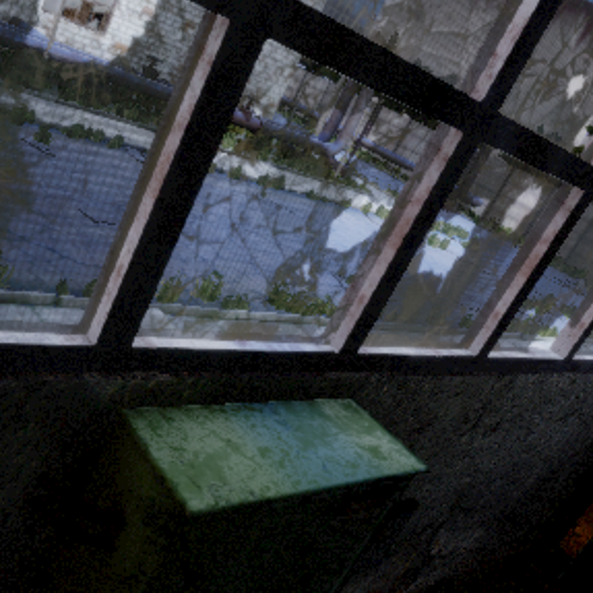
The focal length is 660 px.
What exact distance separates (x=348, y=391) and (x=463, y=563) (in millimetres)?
3928

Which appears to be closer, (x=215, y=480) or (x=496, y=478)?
(x=215, y=480)

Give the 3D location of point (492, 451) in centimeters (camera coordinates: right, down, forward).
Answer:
(138, 112, 509)

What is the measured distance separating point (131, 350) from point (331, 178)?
2808 cm

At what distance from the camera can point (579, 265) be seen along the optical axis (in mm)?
41197

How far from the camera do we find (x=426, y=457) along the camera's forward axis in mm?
4335

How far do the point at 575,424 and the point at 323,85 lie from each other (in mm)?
51748

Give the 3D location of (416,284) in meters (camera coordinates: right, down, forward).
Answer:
(3.15, -0.35, 18.84)

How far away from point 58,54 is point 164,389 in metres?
21.0

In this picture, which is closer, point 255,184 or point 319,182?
point 255,184

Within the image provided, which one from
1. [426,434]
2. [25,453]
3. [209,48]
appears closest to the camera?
[209,48]

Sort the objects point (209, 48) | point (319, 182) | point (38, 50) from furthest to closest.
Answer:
point (319, 182) > point (38, 50) > point (209, 48)

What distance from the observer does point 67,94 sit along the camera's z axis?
19.8 metres

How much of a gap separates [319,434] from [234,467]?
584mm

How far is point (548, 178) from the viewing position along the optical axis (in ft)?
154

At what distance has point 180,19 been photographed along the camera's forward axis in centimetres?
2740

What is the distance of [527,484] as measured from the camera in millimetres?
6213

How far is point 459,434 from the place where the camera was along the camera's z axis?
14.7ft

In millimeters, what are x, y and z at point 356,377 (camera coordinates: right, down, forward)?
(260, 378, 3194)

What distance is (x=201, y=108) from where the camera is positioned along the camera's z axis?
6.06ft

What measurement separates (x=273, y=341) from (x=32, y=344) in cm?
114

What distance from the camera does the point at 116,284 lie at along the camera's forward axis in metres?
2.01

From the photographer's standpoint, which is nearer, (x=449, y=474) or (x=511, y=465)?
(x=449, y=474)
